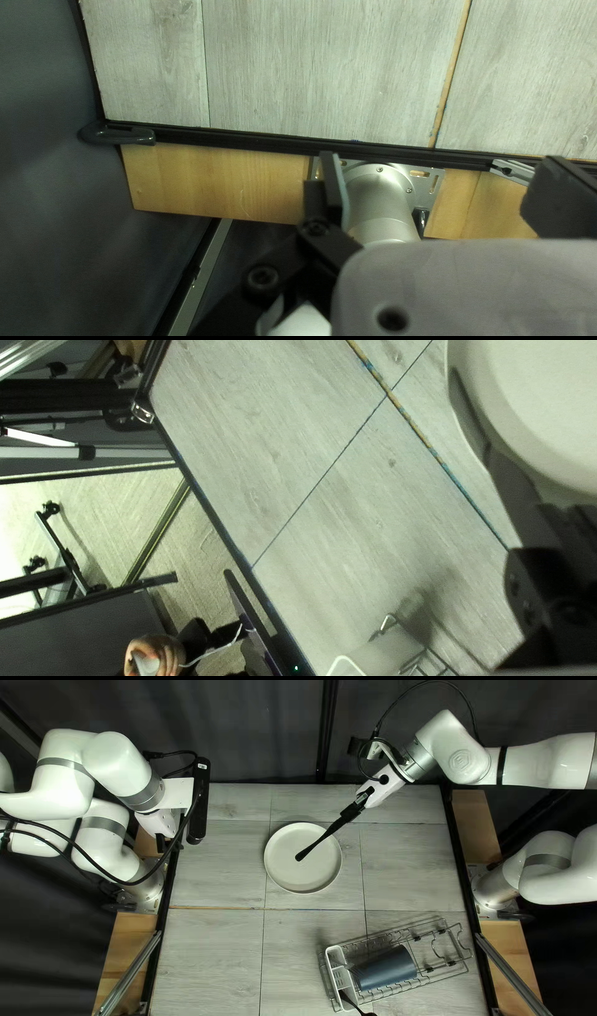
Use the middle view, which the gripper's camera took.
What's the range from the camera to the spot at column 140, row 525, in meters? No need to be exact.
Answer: 2.67 m
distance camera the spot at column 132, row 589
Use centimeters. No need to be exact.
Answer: 254 cm
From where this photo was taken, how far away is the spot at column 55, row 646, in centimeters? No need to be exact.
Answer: 226 cm
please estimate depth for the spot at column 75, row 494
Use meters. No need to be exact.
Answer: 3.11 m
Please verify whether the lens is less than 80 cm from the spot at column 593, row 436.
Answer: yep
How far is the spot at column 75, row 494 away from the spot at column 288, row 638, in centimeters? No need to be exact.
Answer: 270 cm
